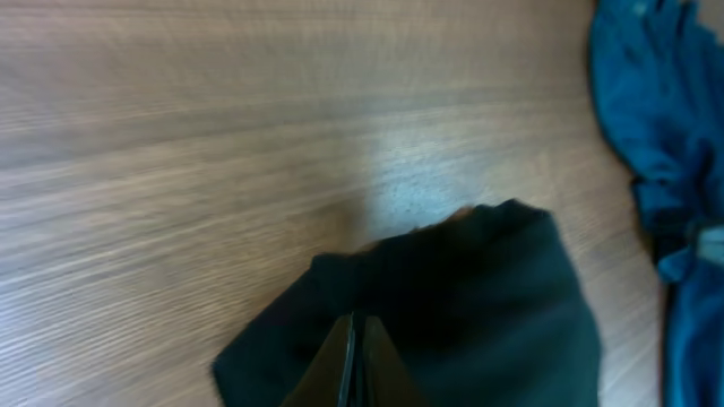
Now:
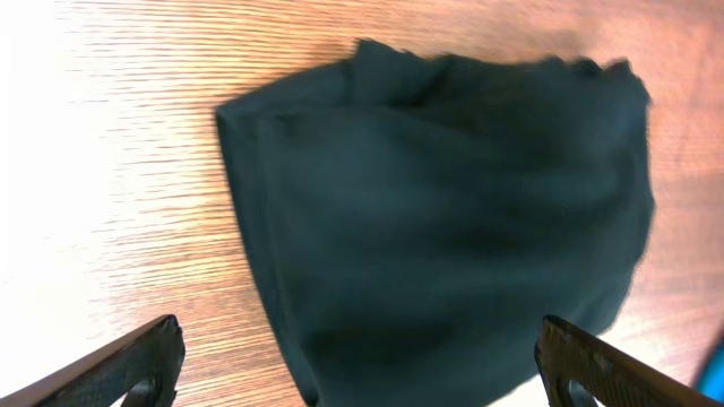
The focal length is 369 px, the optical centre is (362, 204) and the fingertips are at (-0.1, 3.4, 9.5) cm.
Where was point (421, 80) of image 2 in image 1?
[372, 273]
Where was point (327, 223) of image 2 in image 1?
out of view
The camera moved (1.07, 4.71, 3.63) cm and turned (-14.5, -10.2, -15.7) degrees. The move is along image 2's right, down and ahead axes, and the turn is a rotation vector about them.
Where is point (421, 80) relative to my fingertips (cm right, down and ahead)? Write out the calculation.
In image 1: (372, 273)
Lens distortion: small
Corrected for the turn = (372, 273) rotated by (14.5, 10.2, 15.7) degrees = (431, 189)
Shift in y = 189 - 80 = 109 px
Pixels from centre = 189 - 204 = -15 px
Depth = (focal length · move down - pixels from centre · move ahead) / shift = (369 · 4.71 - (-15) · 3.63) / 109 = (1737.99 - (-54.45)) / 109 = 1792.44 / 109 = 16.4 cm
Right of the camera = (x - centre x) · depth / focal length = (421 - 362) · 16.4 / 369 = 2.6 cm
Down from the camera = (y - centre y) · depth / focal length = (80 - 204) · 16.4 / 369 = -5.5 cm
Offset = (right, down, depth) - fingertips = (2.6, -5.5, 16.4) - (-0.1, 3.4, 9.5) = (2.7, -8.9, 6.9) cm
Between the fingers? no
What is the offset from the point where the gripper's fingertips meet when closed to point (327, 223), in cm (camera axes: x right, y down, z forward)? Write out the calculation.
In image 1: out of view, so can't triangulate
Depth by eye ≈ 15.4 cm
Right of the camera = (x - centre x) · depth / focal length = (327 - 362) · 15.4 / 369 = -1.5 cm
Down from the camera = (y - centre y) · depth / focal length = (223 - 204) · 15.4 / 369 = 0.8 cm
Offset = (right, down, depth) - fingertips = (-1.5, 0.8, 15.4) - (-0.1, 3.4, 9.5) = (-1.4, -2.6, 5.9) cm
Between the fingers? no
